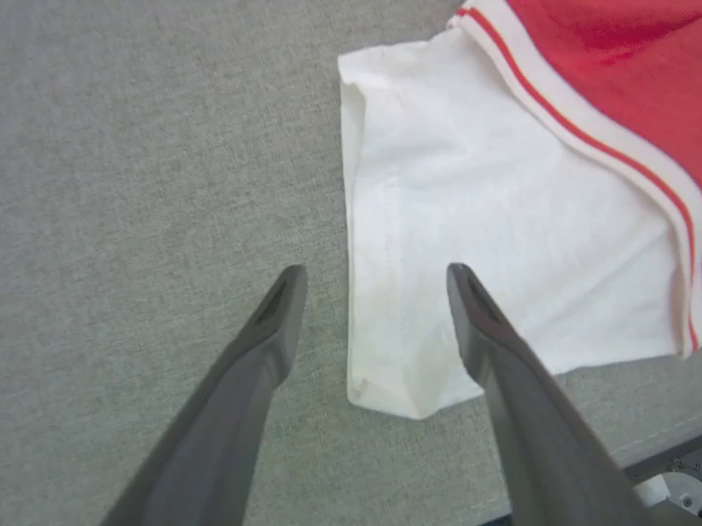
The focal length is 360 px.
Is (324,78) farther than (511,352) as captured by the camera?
Yes

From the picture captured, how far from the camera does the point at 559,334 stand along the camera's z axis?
0.431 ft

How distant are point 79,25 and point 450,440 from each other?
0.223m

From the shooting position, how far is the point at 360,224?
12.8cm

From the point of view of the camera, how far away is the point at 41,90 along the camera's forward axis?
0.141 meters

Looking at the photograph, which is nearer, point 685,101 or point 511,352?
point 511,352

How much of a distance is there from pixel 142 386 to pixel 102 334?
0.079 ft

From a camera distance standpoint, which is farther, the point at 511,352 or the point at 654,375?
the point at 654,375

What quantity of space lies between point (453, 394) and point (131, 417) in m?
0.114

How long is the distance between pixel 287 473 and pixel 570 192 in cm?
14.8

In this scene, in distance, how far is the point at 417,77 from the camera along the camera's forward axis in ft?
0.429

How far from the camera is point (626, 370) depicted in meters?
0.132

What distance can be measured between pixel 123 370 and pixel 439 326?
11.3 centimetres

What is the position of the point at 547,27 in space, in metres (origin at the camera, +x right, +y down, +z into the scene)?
(0.076, -0.091, 0.129)

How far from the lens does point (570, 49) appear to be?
0.131 metres

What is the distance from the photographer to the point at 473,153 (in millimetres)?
130

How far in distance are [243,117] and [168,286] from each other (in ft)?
0.226

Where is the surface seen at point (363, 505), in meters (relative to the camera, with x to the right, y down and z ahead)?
(0.005, 0.087, 0.128)

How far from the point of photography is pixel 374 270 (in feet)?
0.418

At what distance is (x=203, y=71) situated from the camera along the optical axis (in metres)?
0.138

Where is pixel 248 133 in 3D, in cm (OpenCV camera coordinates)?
(-3.9, -4.9, 13.4)
